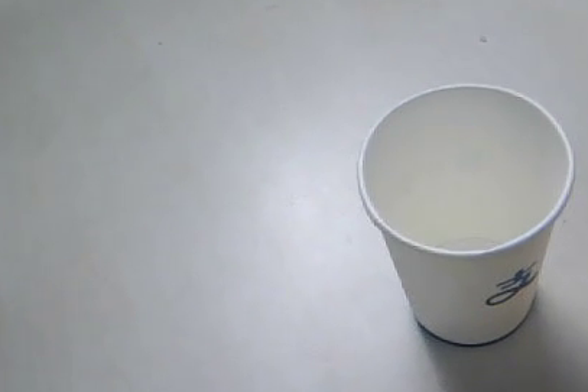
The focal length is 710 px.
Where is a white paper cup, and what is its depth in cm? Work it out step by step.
Position in the image: (467, 169)
Endpoints: (416, 318), (493, 89)
Apparent size = sqrt((493 - 416)**2 + (318 - 89)**2) = 242 px
Actual size ~ 9.4 cm
Depth = focal length * actual size / apparent size = 710 * 9.4 / 242 = 27.6 cm
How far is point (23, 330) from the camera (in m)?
0.336
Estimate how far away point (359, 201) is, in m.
0.348
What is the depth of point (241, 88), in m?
0.406
